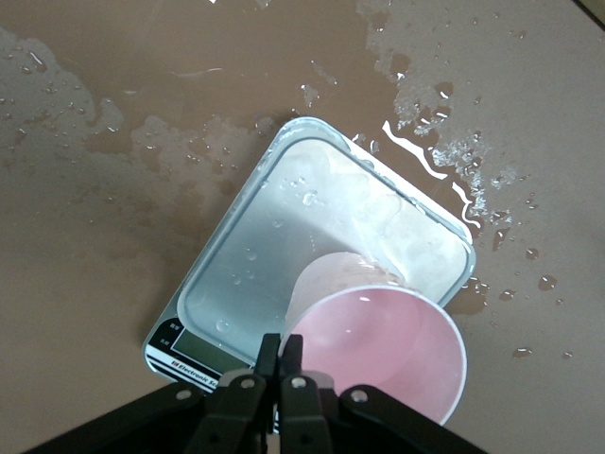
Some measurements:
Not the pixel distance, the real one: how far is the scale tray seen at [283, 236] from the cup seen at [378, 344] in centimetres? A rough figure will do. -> about 8 cm
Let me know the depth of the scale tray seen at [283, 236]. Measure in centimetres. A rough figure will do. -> about 21 cm
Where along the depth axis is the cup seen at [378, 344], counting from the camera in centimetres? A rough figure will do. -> about 21 cm
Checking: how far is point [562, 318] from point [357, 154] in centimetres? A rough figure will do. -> about 22 cm
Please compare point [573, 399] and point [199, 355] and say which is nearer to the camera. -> point [199, 355]
